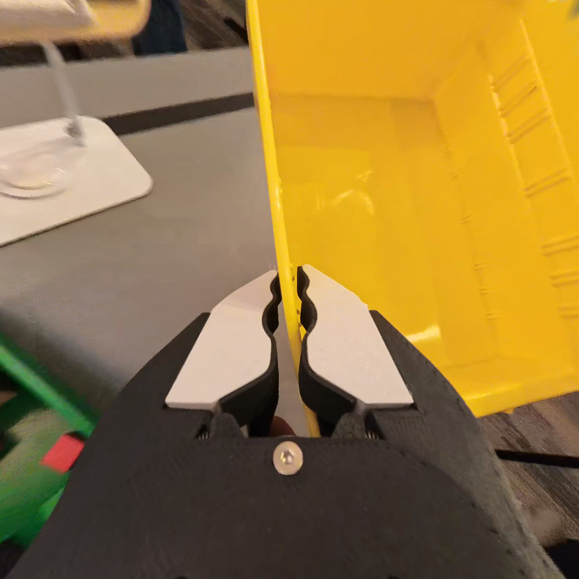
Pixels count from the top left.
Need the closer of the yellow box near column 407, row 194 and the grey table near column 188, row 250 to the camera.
The yellow box
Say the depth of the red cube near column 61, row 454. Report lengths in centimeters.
19.3 cm
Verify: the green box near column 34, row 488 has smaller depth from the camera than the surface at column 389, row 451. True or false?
False
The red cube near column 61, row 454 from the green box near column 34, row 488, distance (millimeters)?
35 mm
